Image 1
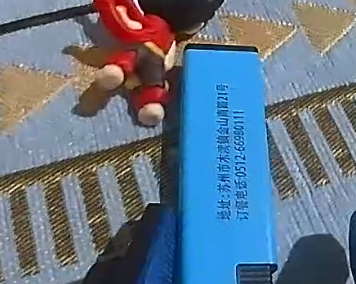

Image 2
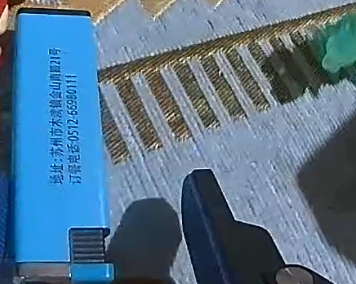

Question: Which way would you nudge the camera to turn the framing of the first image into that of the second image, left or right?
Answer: right

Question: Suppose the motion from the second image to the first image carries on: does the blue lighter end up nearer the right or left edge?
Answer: right

